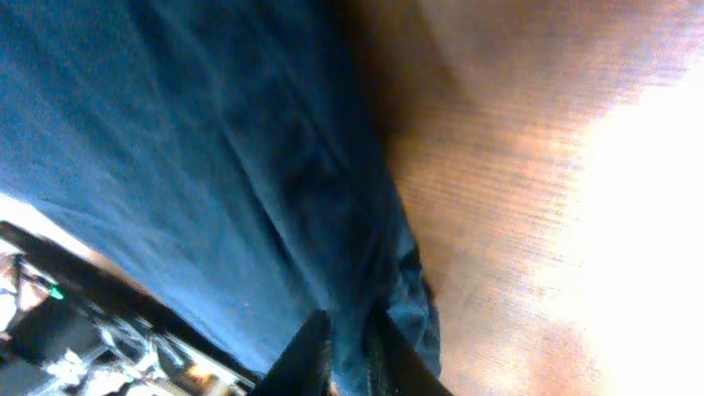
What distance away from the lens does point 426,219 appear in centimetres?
9.4

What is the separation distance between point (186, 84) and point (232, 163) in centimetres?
2.3

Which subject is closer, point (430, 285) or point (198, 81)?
point (198, 81)

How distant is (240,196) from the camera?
0.104 meters

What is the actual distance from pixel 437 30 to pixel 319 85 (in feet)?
0.084

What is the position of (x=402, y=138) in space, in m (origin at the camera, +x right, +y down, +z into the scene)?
(0.012, -0.013, 0.080)

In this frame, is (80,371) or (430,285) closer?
(430,285)

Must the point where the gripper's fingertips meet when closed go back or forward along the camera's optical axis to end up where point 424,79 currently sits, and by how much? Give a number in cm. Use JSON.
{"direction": "back", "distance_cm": 2.6}

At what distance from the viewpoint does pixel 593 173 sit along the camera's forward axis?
6.5 cm

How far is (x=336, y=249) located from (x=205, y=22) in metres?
0.059

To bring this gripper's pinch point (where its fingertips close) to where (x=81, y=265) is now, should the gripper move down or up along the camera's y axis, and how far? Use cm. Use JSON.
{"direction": "down", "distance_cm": 3.7}

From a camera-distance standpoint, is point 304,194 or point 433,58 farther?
point 304,194

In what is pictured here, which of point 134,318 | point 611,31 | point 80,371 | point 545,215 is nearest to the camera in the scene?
point 611,31

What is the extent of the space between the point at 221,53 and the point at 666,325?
4.58 inches

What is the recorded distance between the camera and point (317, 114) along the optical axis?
0.079 meters

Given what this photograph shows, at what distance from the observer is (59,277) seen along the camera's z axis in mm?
365

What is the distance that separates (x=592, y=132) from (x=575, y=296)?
1.83 inches

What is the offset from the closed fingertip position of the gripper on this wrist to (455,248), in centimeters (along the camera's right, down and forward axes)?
(2.9, -2.1, 0.1)

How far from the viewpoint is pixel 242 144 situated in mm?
89

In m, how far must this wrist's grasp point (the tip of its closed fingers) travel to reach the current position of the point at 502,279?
0.043

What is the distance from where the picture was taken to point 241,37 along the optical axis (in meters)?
0.073

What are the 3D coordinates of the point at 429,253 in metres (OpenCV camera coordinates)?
(0.023, 0.016, 0.102)

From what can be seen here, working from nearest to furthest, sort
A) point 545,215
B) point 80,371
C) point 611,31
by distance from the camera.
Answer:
point 611,31 < point 545,215 < point 80,371

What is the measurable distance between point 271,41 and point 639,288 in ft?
0.310

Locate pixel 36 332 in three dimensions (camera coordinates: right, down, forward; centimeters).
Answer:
(-30.8, 13.5, 35.0)

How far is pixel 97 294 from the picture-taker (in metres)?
0.352

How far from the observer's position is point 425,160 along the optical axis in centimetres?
8.1
